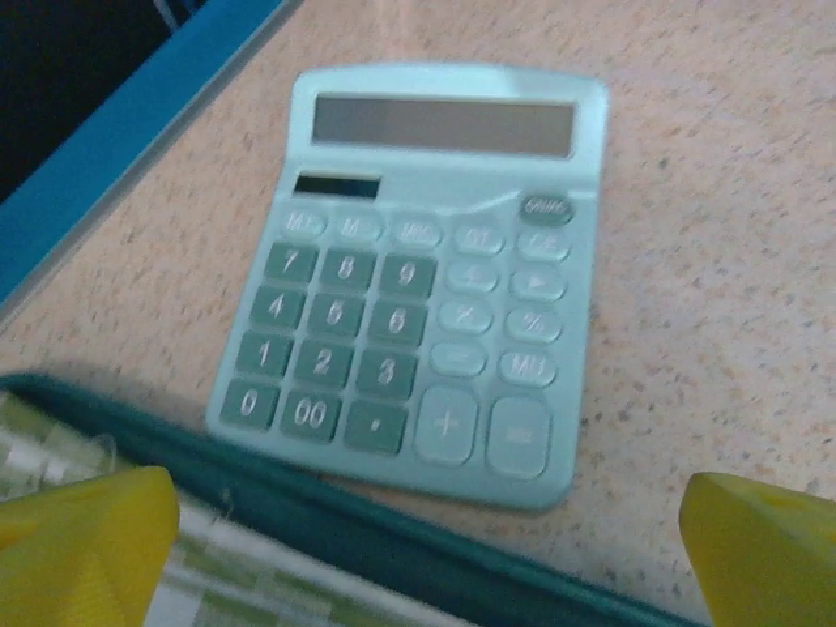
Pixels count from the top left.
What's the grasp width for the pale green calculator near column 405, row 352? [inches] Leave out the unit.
4.6
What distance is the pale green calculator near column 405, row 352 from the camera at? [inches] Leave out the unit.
6.4
